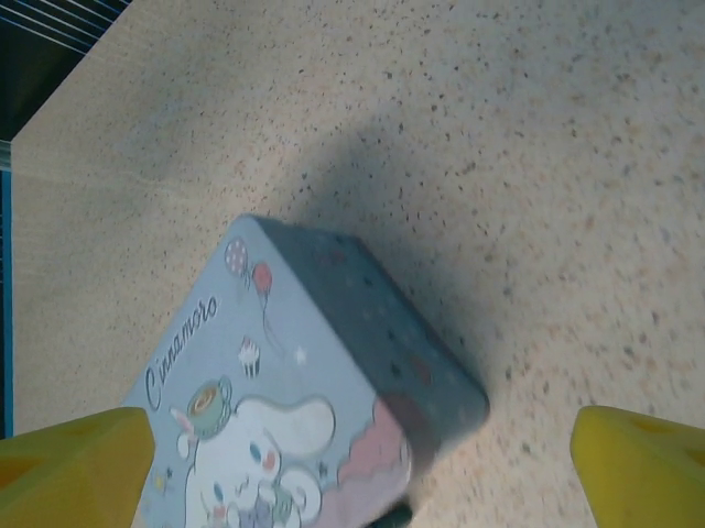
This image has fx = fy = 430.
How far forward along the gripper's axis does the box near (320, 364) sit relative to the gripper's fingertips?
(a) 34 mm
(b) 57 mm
b
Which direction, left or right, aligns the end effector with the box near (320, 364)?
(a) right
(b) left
b
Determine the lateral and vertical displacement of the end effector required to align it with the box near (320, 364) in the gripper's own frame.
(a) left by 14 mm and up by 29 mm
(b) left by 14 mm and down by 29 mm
b
